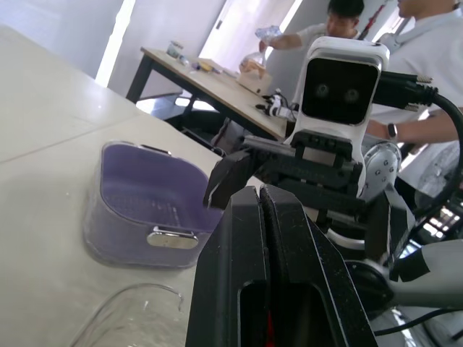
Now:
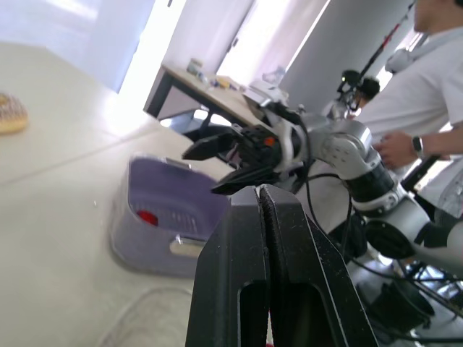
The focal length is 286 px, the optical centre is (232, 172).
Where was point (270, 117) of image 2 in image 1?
moved
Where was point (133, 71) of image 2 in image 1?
[110, 54]
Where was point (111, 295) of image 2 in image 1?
[85, 291]
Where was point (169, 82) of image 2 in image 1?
[149, 65]
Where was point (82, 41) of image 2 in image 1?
[51, 21]
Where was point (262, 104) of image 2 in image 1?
moved
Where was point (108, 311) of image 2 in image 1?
[81, 309]
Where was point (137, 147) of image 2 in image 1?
[112, 134]
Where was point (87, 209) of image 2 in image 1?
[58, 200]
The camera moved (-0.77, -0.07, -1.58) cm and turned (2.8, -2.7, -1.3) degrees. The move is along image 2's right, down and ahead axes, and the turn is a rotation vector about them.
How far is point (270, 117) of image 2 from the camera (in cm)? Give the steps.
In image 1: it moved, so can't triangulate
Depth ≈ 33.9 cm
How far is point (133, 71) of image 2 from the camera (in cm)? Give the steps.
In image 1: (110, 54)
Lens distortion: small
Without the rotation = (110, 54) rotated by (-2.8, 2.7, 1.3) degrees = (130, 70)
Shift in x = 130 - 133 = -3 px, too small to triangulate
Depth ≈ 130.1 cm
